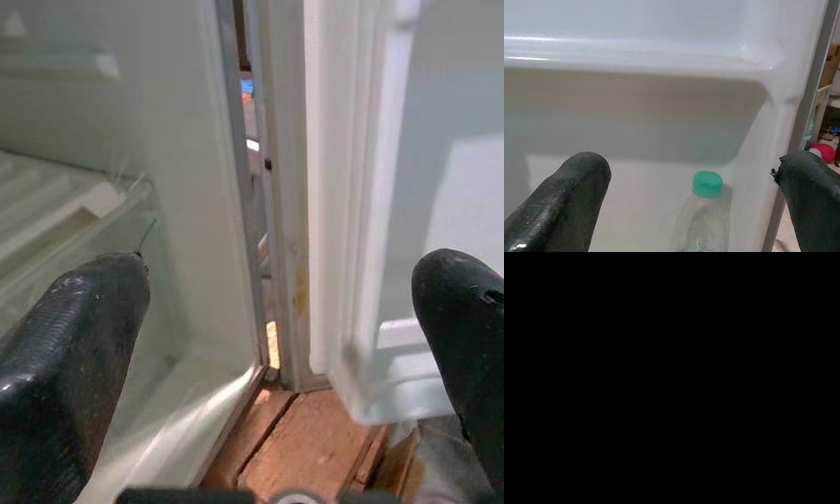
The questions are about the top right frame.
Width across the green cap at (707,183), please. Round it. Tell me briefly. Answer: 1 inch or so.
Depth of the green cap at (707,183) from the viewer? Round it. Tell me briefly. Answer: Close to 10 inches.
